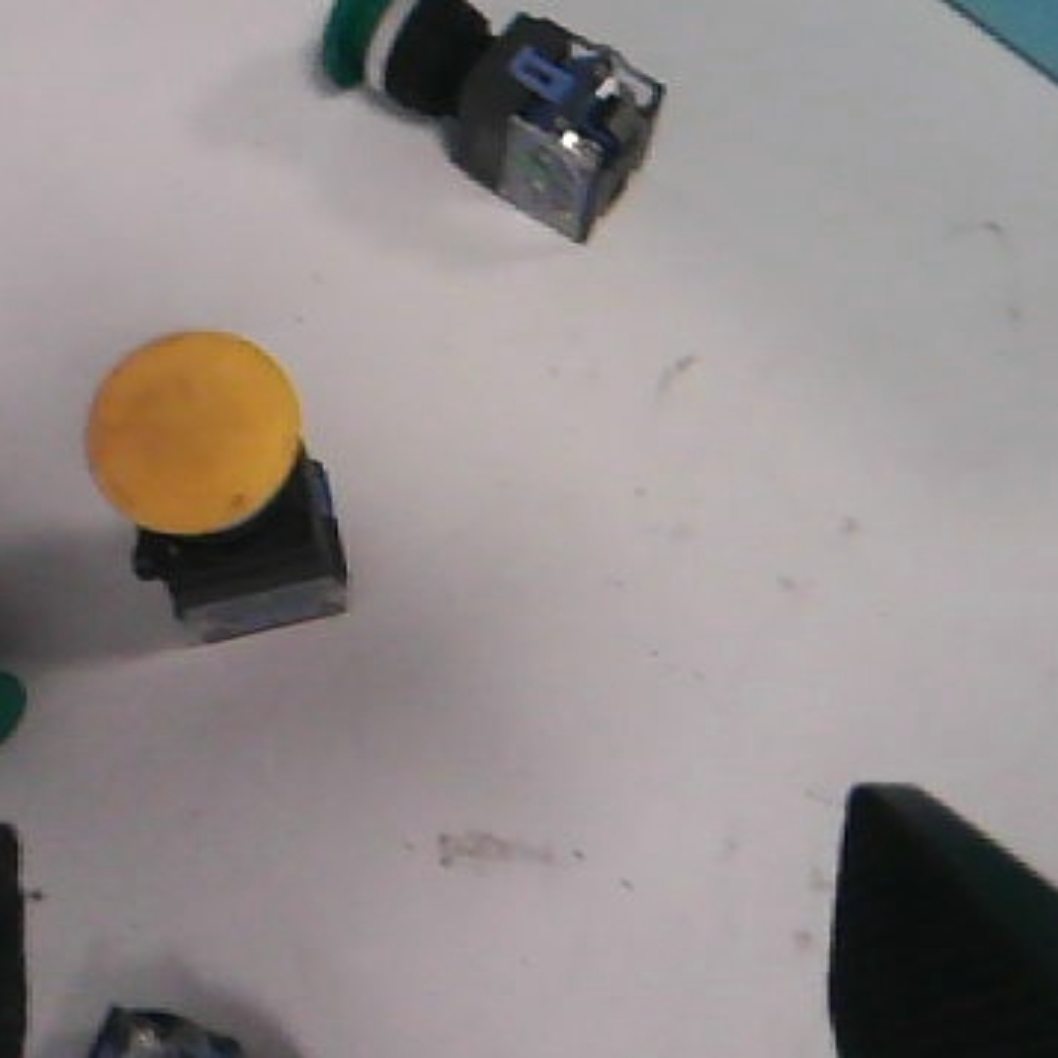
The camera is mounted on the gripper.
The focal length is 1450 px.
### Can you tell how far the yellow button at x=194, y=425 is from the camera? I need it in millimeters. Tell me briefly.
The camera sees the yellow button at x=194, y=425 at a depth of 236 mm.

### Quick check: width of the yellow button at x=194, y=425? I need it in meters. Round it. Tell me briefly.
The width of the yellow button at x=194, y=425 is 0.03 m.

